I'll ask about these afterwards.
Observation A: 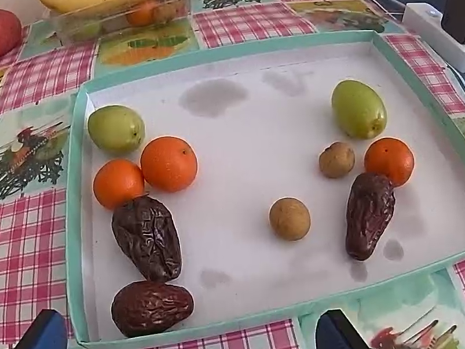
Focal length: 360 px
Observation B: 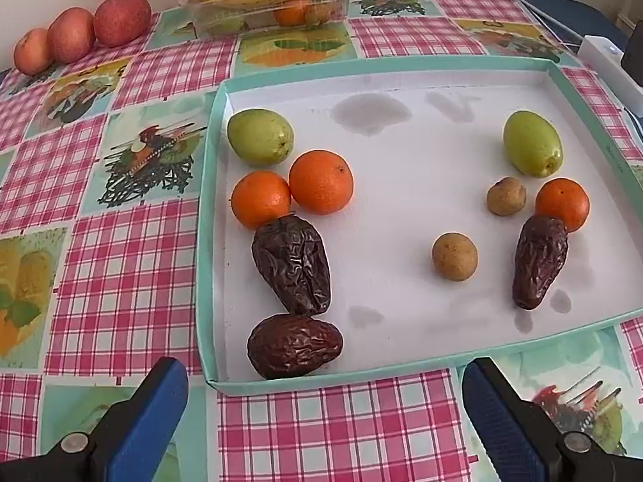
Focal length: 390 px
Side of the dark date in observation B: right.
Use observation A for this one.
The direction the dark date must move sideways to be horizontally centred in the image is right.
